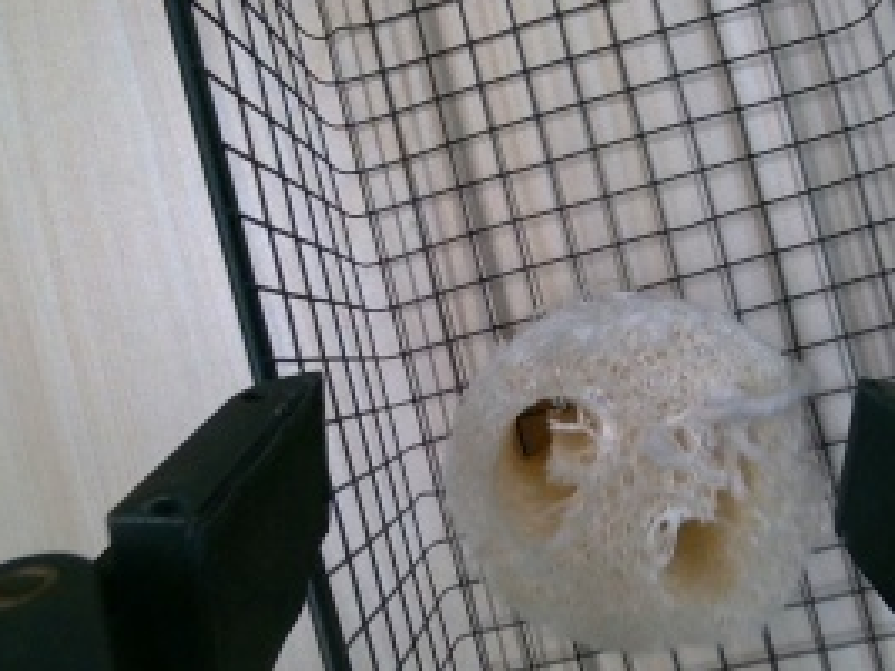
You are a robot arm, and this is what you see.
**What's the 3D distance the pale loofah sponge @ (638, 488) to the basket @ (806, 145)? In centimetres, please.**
About 12.2 centimetres apart.

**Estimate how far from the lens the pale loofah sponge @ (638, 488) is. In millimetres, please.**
About 119 millimetres from the camera.

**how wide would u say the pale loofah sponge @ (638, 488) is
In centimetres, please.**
I'd put it at 5.9 centimetres.

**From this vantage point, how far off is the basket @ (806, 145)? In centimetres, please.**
19.3 centimetres.

